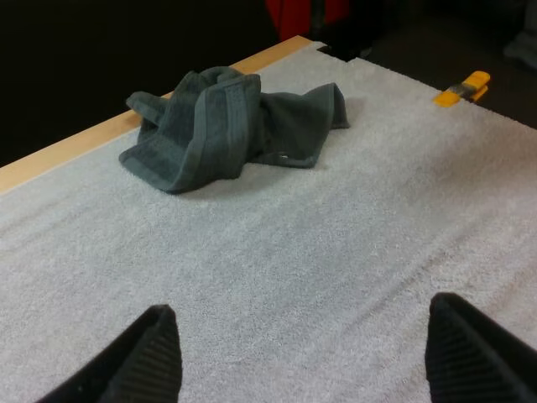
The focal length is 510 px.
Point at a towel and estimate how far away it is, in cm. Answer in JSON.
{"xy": [216, 125], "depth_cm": 62.5}
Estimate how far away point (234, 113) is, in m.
0.629
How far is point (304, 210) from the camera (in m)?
0.593
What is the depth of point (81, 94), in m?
0.950
